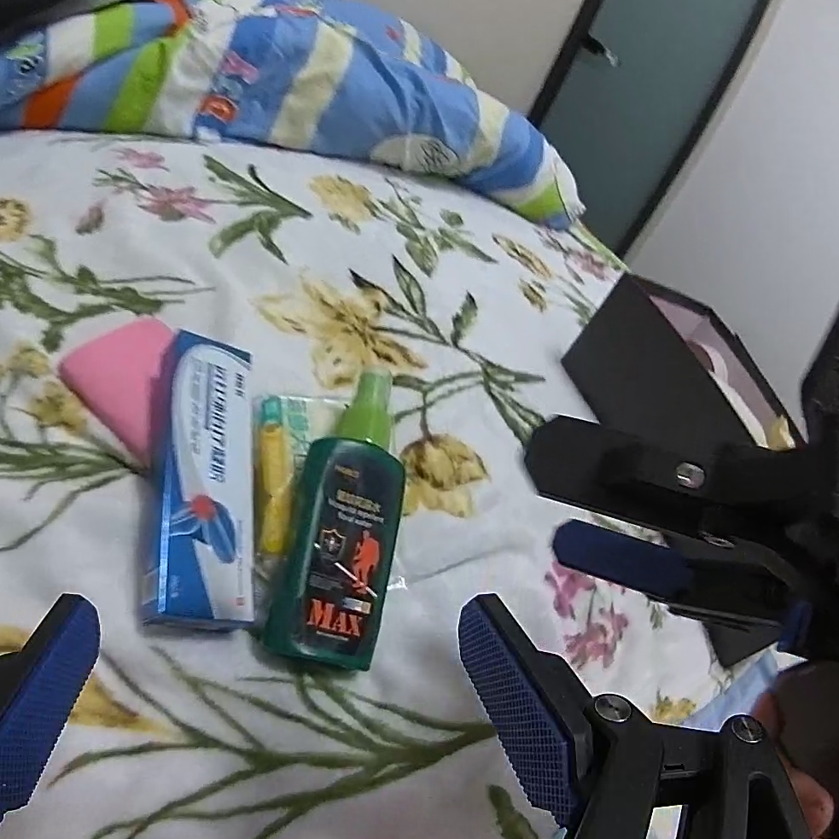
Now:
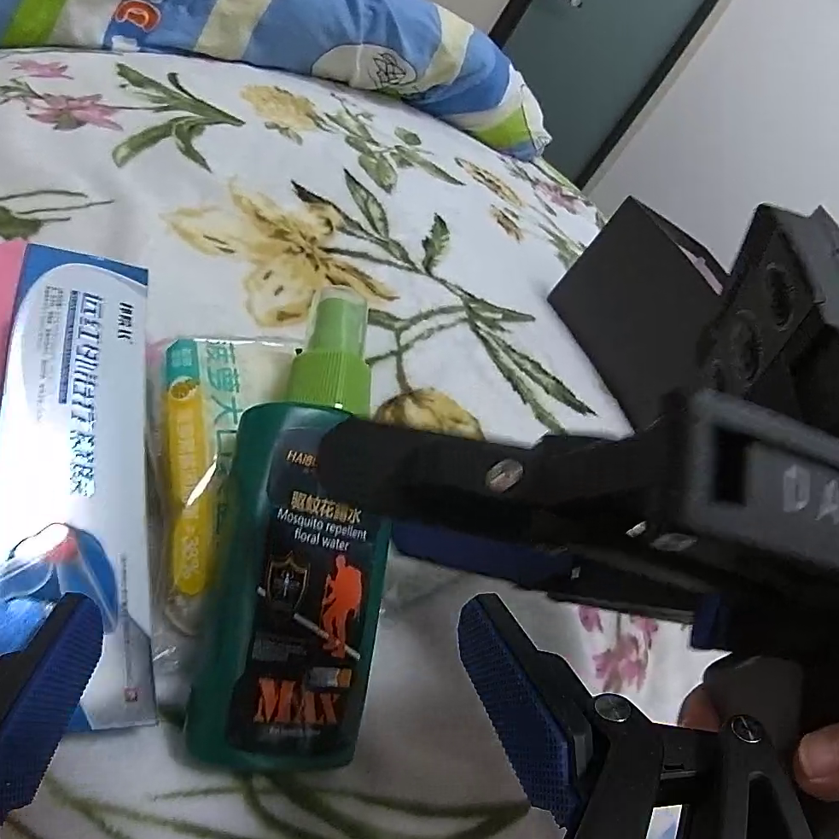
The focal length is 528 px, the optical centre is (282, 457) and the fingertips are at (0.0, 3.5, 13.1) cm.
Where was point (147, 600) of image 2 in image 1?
[250, 549]
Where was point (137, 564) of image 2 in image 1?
[247, 526]
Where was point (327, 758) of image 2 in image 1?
[352, 658]
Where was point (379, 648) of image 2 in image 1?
[390, 595]
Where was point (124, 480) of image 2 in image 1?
[239, 479]
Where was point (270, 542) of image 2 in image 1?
[323, 518]
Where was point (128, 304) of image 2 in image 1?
[240, 374]
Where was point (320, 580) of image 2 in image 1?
[353, 544]
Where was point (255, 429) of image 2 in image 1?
[317, 454]
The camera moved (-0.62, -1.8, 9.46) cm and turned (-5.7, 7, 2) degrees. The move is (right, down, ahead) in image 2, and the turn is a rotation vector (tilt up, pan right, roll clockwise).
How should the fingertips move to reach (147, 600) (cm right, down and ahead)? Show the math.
In image 1: (250, 549)
Lens distortion: small
Without the rotation = (250, 549) rotated by (5.7, -7, -2) degrees = (188, 499)
Shift in y = 499 - 600 = -101 px
Pixels from centre = 499 - 457 = 42 px
Depth = (focal length × move down - pixels from centre × move ahead) / shift = (528 × (-1.8) - 42 × 9.46) / (-101) = (-950.4 - 397.32) / (-101) = -1347.72 / (-101) = 13.3 cm
Right of the camera ≈ -3.6 cm
Down from the camera ≈ 3.8 cm
From the fingertips = (right, down, depth) - fingertips = (-3.6, 3.8, 13.3) - (0.0, 3.5, 13.1) = (-3.6, 0.3, 0.2) cm
Between the fingers? maybe
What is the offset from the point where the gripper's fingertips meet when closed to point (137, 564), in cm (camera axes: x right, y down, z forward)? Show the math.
In image 1: (247, 526)
Lens distortion: small
Without the rotation = (247, 526) rotated by (5.7, -7, -2) degrees = (183, 476)
Shift in y = 476 - 564 = -88 px
Pixels from centre = 476 - 457 = 19 px
Depth = (focal length × move down - pixels from centre × move ahead) / shift = (528 × (-1.8) - 19 × 9.46) / (-88) = (-950.4 - 179.74) / (-88) = -1130.14 / (-88) = 12.8 cm
Right of the camera = (x - centre x) × depth / focal length = (137 - 282) × 12.8 / 528 = -3.5 cm
Down from the camera = (y - centre y) × depth / focal length = (564 - 457) × 12.8 / 528 = 2.6 cm
From the fingertips = (right, down, depth) - fingertips = (-3.5, 2.6, 12.8) - (0.0, 3.5, 13.1) = (-3.5, -0.9, -0.3) cm
Between the fingers? maybe
